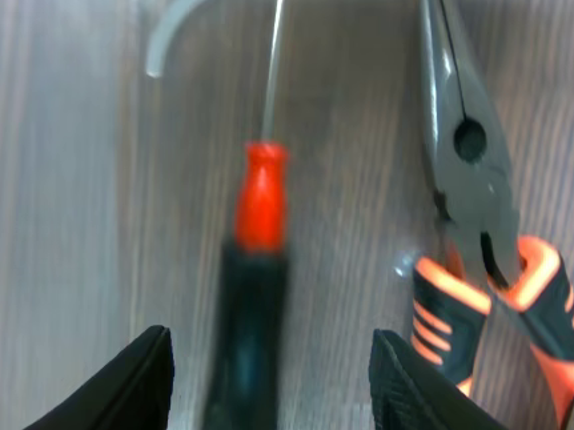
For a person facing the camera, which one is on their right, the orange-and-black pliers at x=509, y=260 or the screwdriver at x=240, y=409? The screwdriver
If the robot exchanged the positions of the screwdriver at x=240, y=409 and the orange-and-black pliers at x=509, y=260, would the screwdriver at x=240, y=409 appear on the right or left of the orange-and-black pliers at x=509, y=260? Right
